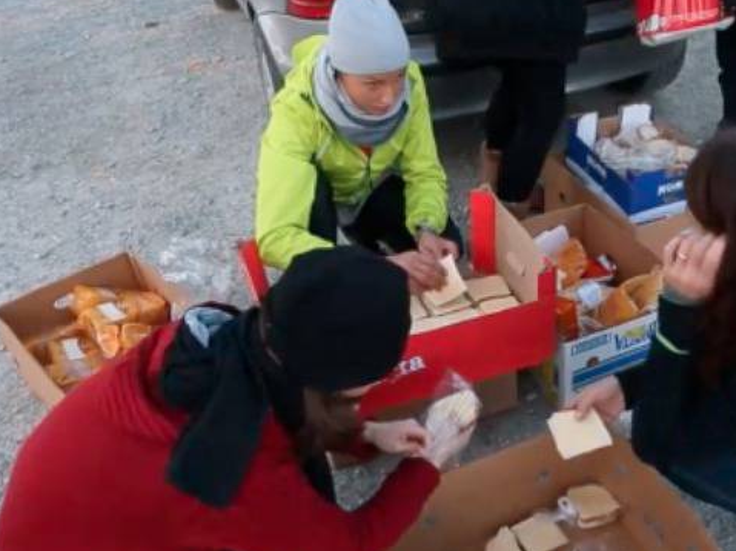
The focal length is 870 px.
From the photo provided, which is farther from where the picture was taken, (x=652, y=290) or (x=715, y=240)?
(x=652, y=290)

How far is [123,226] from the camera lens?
378 centimetres

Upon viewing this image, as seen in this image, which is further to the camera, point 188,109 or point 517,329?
point 188,109

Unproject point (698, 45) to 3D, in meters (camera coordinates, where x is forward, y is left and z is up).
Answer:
(4.69, -1.83, 1.28)

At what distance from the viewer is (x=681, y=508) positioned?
1881 millimetres

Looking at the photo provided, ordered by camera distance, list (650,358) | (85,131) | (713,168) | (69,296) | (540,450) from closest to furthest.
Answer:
(713,168), (650,358), (540,450), (69,296), (85,131)

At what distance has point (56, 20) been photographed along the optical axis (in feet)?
22.2

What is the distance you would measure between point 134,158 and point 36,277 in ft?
3.23

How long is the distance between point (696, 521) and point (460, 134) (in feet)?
8.29

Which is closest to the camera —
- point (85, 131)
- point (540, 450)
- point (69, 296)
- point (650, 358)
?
point (650, 358)

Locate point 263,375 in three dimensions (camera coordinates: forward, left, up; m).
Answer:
(1.46, 0.17, -0.16)

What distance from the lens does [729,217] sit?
4.42ft

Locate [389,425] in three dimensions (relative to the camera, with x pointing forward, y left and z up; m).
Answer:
(1.92, -0.05, -0.33)

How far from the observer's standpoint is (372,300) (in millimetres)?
1367

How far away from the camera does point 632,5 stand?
3262mm

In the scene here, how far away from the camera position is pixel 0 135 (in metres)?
4.82

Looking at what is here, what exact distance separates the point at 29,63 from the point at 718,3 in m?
4.53

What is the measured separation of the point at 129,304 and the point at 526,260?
49.7 inches

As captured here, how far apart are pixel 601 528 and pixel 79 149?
131 inches

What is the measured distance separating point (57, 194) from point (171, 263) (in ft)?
3.20

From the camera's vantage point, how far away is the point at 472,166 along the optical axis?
3786mm

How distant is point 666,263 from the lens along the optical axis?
1548mm

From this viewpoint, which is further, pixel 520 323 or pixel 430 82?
pixel 430 82
